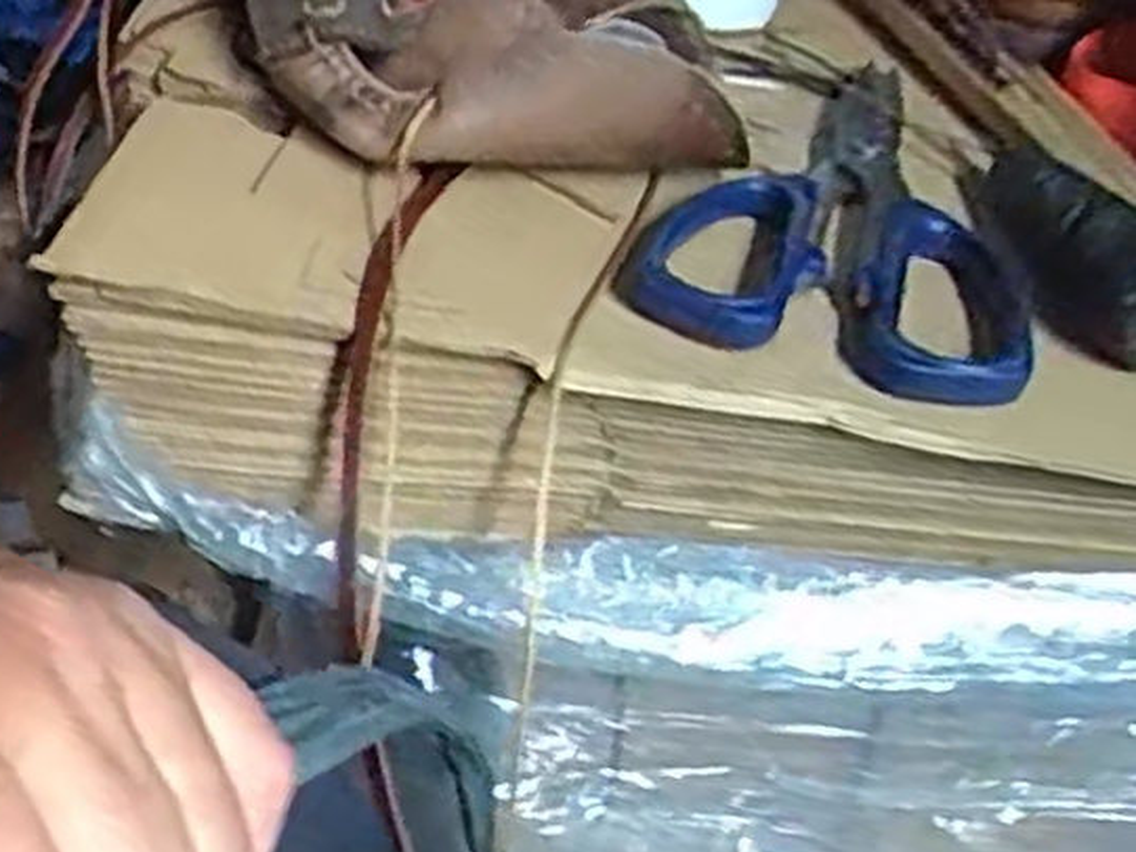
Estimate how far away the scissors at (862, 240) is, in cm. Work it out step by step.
Opposite edges: (819, 116), (1023, 392)
Physical size parallel to the image plane ≈ 9.1 cm
Apparent size = √((1023 - 819)² + (392 - 116)²) = 343 px
Focal length ≈ 1340 px
Depth = focal length · physical size / apparent size = 1340 · 9.1 / 343 = 35.6 cm
